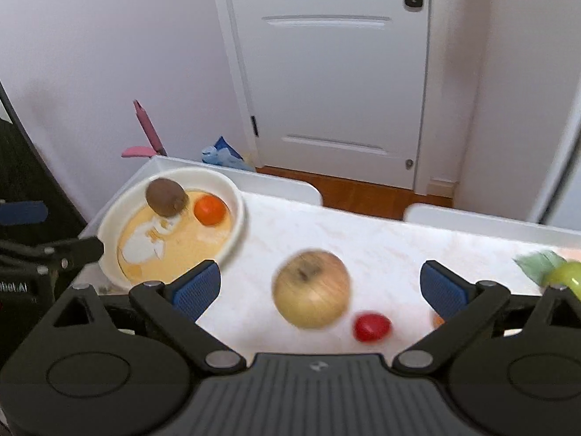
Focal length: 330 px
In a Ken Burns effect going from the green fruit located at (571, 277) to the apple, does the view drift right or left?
Left.
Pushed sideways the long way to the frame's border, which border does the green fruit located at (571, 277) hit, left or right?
Left.
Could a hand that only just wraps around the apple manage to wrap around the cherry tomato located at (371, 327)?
Yes.
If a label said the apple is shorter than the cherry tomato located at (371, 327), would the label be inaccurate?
Yes.
